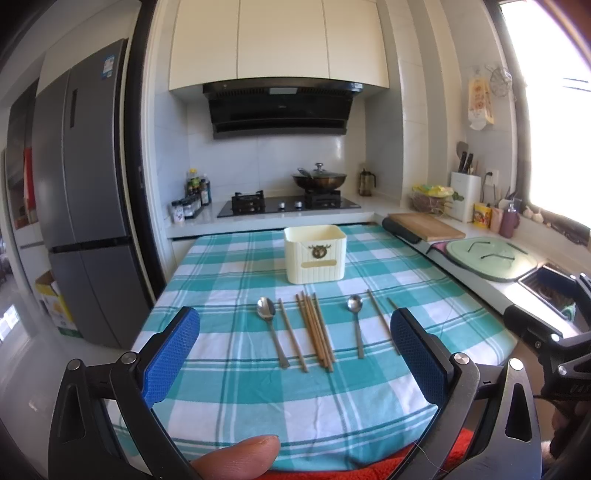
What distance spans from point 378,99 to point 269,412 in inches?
63.82

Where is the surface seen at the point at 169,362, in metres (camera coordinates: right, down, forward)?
(-0.051, 0.049, 0.075)

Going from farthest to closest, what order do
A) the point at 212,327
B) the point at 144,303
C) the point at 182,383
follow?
1. the point at 144,303
2. the point at 212,327
3. the point at 182,383

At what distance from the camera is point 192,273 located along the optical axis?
0.678 meters

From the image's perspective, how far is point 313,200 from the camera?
1.257 m

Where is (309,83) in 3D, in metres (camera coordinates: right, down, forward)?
(0.087, -0.864, 1.000)

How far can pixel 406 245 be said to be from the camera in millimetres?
831

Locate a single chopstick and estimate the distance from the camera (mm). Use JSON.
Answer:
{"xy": [293, 339], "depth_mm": 420}

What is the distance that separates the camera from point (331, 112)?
1263mm

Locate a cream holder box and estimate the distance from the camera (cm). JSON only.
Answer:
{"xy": [315, 255], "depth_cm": 58.7}

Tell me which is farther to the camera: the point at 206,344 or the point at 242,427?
the point at 206,344

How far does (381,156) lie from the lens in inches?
52.19

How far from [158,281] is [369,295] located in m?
0.960

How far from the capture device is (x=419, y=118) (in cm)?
101.4

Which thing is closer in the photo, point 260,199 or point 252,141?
point 260,199

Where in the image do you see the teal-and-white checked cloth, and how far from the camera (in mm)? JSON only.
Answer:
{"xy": [229, 388], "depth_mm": 309}

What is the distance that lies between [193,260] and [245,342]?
0.464 metres

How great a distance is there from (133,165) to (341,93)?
1187 mm

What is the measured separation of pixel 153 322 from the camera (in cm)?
44.7

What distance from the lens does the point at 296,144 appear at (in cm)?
145.6
